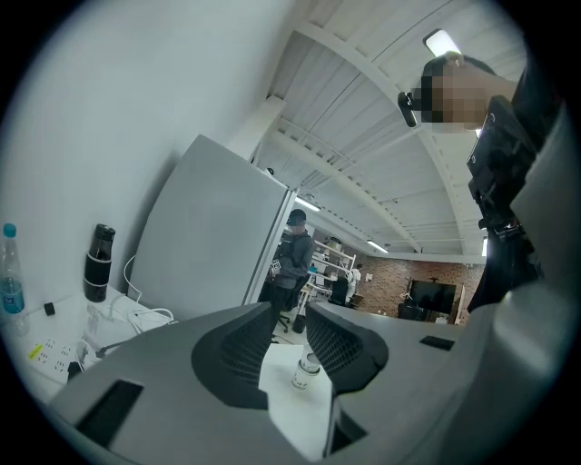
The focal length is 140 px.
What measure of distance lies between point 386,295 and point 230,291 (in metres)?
5.73

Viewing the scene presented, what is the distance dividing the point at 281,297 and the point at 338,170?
233.8cm

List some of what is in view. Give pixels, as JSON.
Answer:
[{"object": "cup", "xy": [309, 368]}]

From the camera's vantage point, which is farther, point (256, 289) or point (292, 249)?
point (292, 249)

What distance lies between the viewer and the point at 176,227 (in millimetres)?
446

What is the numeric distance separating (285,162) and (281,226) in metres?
2.52

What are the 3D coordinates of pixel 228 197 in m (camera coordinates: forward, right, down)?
(0.552, -0.270, -0.148)

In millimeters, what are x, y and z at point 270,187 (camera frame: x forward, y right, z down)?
(654, -104, -218)

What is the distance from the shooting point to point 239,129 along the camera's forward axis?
3.795ft

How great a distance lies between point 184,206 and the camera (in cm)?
46.0

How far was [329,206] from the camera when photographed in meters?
3.93

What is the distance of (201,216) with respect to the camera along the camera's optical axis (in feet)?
1.63

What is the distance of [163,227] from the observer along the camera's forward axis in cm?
41.8

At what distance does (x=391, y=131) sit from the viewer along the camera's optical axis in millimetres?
1271

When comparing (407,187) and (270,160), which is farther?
(270,160)

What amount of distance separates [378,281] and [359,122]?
5412 millimetres

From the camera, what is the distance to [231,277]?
0.57m

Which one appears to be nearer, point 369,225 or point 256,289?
point 256,289
